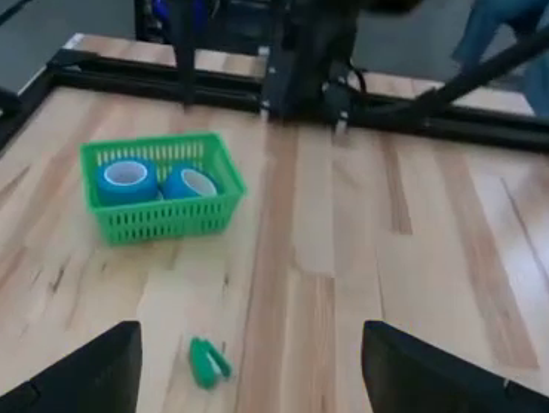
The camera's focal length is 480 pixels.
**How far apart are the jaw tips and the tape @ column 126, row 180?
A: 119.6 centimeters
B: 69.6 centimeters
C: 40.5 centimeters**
C

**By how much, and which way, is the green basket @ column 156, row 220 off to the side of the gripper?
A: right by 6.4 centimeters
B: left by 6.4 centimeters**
B

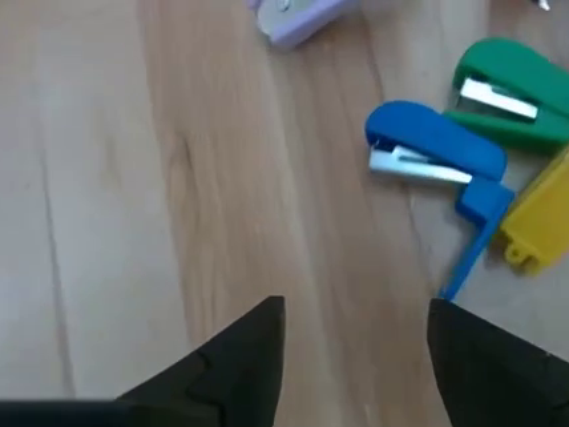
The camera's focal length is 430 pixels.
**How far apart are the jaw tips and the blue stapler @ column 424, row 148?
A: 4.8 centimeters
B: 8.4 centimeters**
A

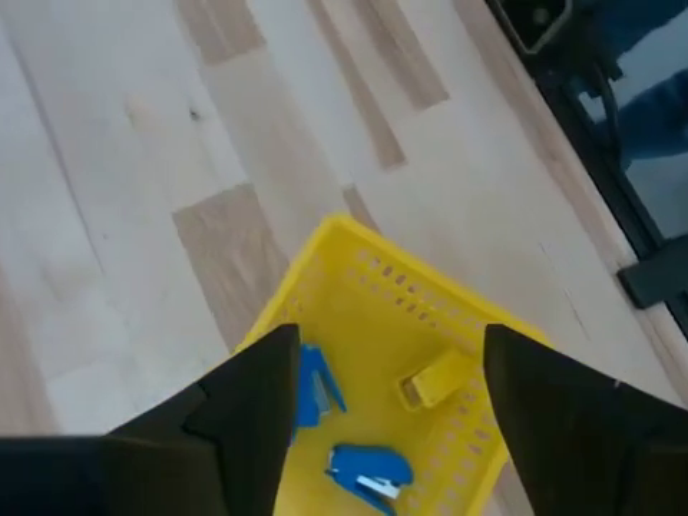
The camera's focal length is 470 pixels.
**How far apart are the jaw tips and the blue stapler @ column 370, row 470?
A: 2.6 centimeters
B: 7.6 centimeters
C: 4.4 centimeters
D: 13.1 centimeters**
D

